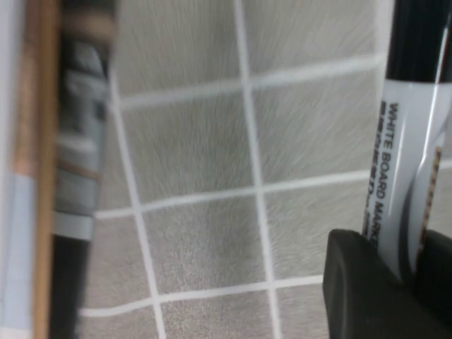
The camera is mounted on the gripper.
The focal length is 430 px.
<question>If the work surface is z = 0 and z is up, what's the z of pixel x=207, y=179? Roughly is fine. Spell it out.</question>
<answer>zero inches</answer>
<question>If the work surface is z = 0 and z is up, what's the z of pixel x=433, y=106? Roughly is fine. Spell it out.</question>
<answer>three inches</answer>
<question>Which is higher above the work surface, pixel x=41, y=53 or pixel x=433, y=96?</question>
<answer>pixel x=433, y=96</answer>
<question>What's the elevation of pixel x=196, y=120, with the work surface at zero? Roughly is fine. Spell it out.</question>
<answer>zero inches</answer>
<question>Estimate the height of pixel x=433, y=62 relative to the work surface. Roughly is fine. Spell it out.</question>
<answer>three inches</answer>
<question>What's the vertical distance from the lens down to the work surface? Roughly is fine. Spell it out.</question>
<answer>six inches</answer>
